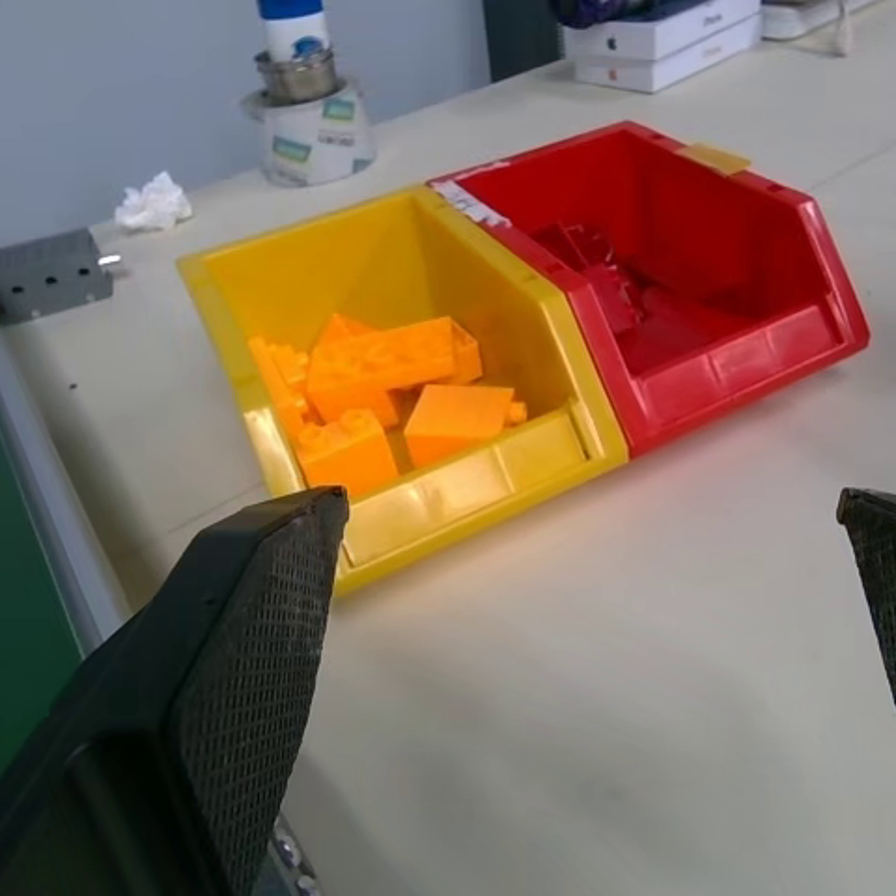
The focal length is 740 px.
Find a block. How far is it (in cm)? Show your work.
Pixel: (458, 419)
Opposite edges: (406, 434), (512, 393)
Size in pixels = √((512 − 406)² + (434 − 393)²) = 114 px
True size ≈ 4.4 cm
Distance from the camera = focal length × true size / size in pixels = 740 × 4.4 / 114 = 28.6 cm
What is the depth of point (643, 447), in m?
0.27
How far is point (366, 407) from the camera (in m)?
0.31
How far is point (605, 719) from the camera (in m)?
0.21
